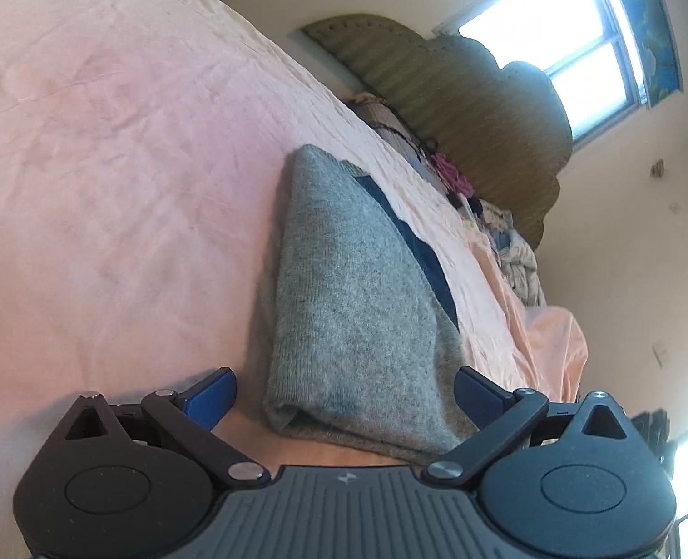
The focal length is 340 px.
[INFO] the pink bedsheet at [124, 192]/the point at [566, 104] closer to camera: the pink bedsheet at [124, 192]
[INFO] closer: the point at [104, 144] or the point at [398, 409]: the point at [104, 144]
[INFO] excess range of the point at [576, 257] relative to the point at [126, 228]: 1.885 m
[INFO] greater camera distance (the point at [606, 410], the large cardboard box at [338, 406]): not in frame
